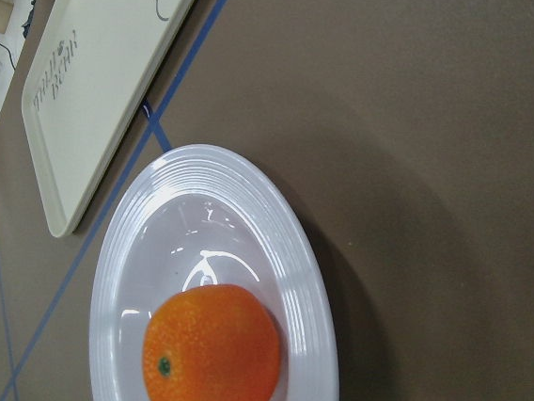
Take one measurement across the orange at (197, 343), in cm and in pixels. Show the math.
Physical size ~ 6.5 cm
Edge pixels: (144, 343), (278, 343)
Size in the image = 278 - 144 = 134 px
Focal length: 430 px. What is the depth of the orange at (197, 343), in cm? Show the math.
Distance from the camera = focal length * physical size / size in the image = 430 * 6.5 / 134 = 20.9 cm
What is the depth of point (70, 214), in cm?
42.2
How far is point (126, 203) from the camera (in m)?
0.296
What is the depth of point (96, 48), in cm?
44.5
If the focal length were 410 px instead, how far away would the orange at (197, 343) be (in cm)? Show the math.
Distance from the camera = focal length * physical size / size in the image = 410 * 6.5 / 134 = 19.9 cm
